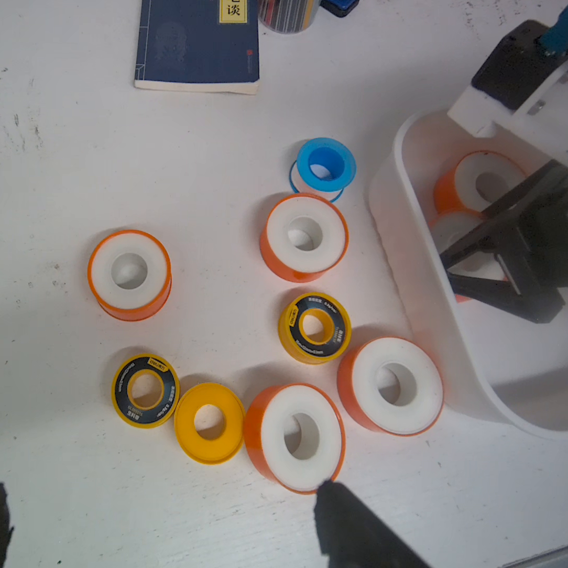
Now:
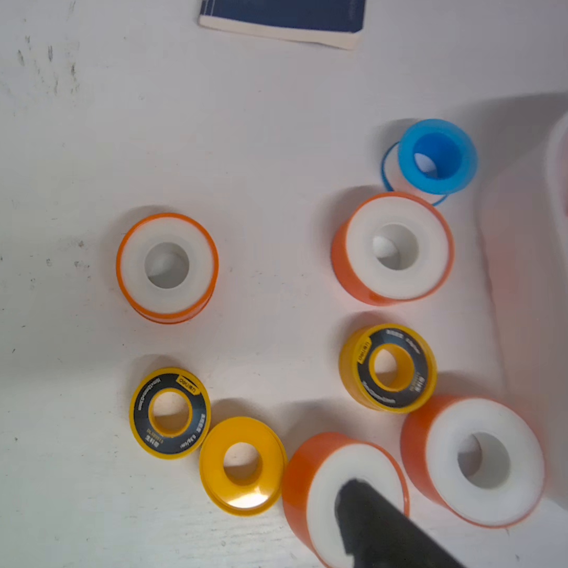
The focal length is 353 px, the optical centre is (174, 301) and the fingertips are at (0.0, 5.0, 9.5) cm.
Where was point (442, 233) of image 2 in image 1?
[337, 219]
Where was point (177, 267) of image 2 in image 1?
[139, 273]
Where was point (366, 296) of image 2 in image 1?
[290, 275]
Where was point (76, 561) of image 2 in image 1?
[78, 536]
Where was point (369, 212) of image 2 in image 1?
[282, 210]
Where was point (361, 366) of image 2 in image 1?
[293, 328]
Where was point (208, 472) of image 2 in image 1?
[182, 434]
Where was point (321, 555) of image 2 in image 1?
[282, 481]
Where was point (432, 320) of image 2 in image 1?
[341, 286]
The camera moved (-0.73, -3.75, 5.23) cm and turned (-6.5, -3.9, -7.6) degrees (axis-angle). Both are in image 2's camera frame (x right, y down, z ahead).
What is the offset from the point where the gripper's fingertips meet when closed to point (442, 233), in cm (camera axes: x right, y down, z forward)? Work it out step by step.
Match in image 1: (337, 219)
Lens distortion: small
With the camera's turn undone = (337, 219) rotated by (6.5, 3.9, 7.6) degrees = (386, 198)
Disparity in x = 386 − 442 = -56 px
Pixels from centre = 386 − 174 = 212 px
Depth = (focal length × move right − pixels from centre × move ahead) ÷ disparity = (353 × (-0.73) − 212 × 5.23) ÷ (-56) = (-257.69 − 1108.76) ÷ (-56) = -1366.45 ÷ (-56) = 24.4 cm
Right of the camera ≈ 18.6 cm
Down from the camera ≈ -4.4 cm
From the fingertips = (right, down, depth) − fingertips = (18.6, -4.4, 24.4) − (0.0, 5.0, 9.5) = (18.6, -9.4, 14.9) cm
Is that point where the fingertips would close? no
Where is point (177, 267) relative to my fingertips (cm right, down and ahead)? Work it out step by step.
Match in image 1: (139, 273)
Lens distortion: small
With the camera's turn undone = (139, 273) rotated by (6.5, 3.9, 7.6) degrees = (169, 230)
Disparity in y = 230 − 267 = -37 px
Pixels from centre = 230 − 301 = -71 px
Depth = (focal length × move down − pixels from centre × move ahead) ÷ disparity = (353 × (-3.75) − (-71) × 5.23) ÷ (-37) = (-1323.75 − (-371.33)) ÷ (-37) = -952.42 ÷ (-37) = 25.7 cm
Right of the camera ≈ 0.2 cm
Down from the camera ≈ -2.3 cm
From the fingertips = (right, down, depth) − fingertips = (0.2, -2.3, 25.7) − (0.0, 5.0, 9.5) = (0.2, -7.3, 16.2) cm
Is that point where the fingertips would close? no
